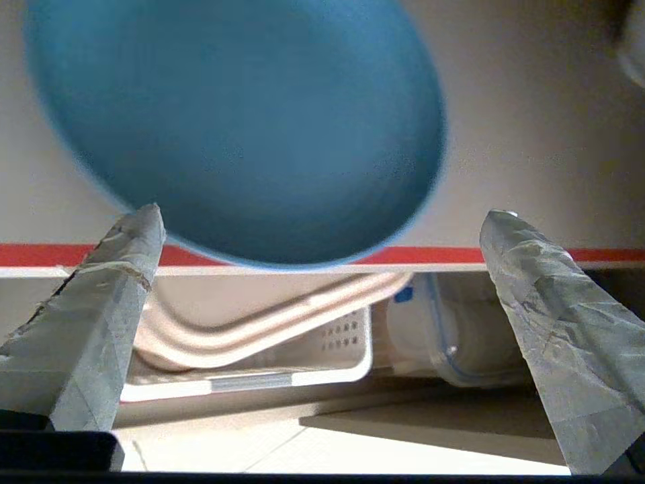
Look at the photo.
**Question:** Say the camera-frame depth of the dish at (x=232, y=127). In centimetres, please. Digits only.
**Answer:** 21.1

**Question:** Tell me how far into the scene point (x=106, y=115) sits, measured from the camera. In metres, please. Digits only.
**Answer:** 0.179

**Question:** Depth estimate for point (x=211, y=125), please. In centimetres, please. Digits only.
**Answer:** 20.7

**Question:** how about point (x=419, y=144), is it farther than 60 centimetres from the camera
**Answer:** No

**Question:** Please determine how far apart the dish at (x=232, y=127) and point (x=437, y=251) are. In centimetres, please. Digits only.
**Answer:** 13.0

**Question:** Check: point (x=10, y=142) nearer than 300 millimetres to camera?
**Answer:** Yes

